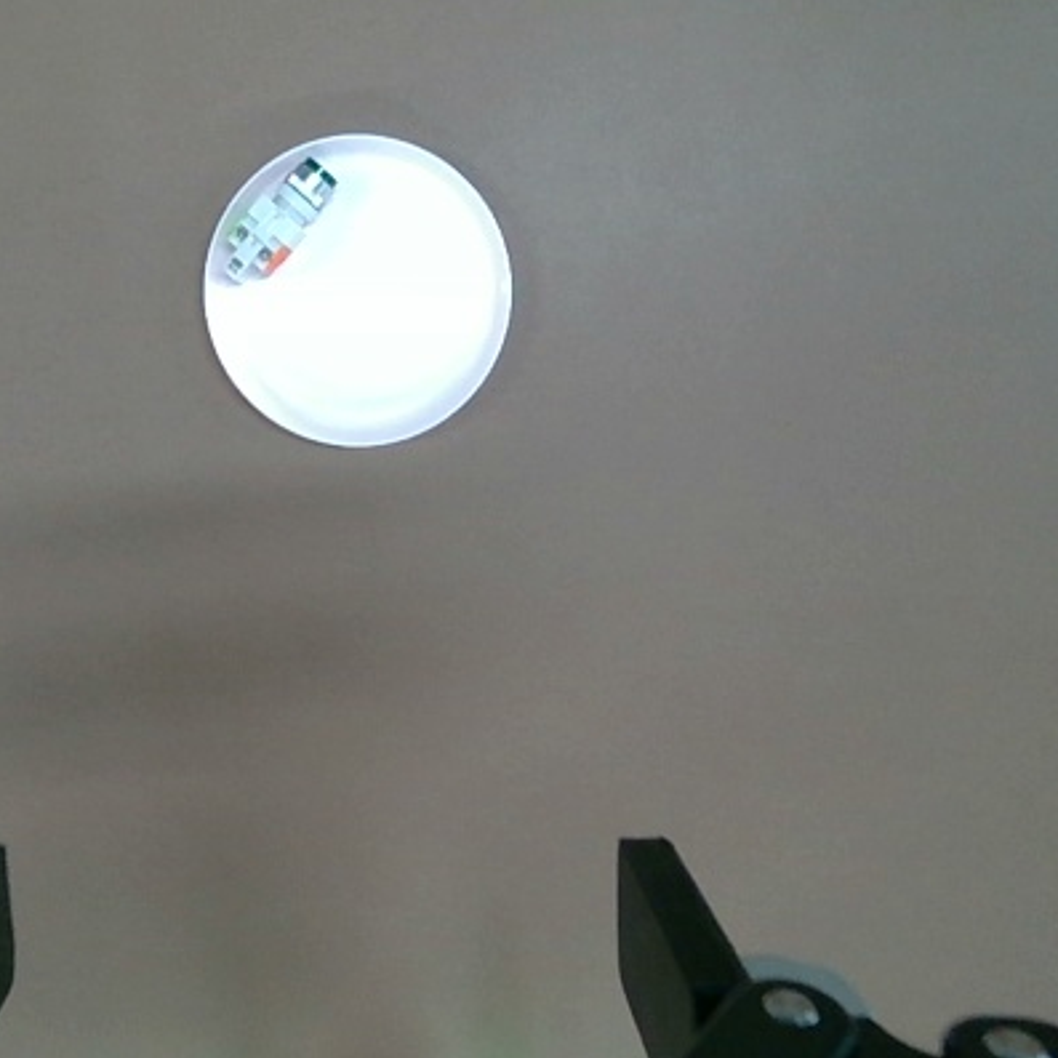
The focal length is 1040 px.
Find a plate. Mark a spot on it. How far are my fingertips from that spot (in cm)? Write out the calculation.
Where the fingertips would meet: pixel (314, 862), depth ≈ 16.4 cm
Plate: pixel (371, 334), depth ≈ 63.7 cm
Ahead = object depth - fingertip depth = 63.7 - 16.4 = 47.3 cm
Right of the fingertips ≈ 0.4 cm
Down from the fingertips ≈ -15.4 cm
Total distance = sqrt(ahead^2 + right^2 + down^2) = sqrt(47.3^2 + 0.4^2 + (-15.4)^2) = 49.7 cm
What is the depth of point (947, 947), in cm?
69.8
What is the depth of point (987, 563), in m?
0.655
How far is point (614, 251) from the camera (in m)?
0.629
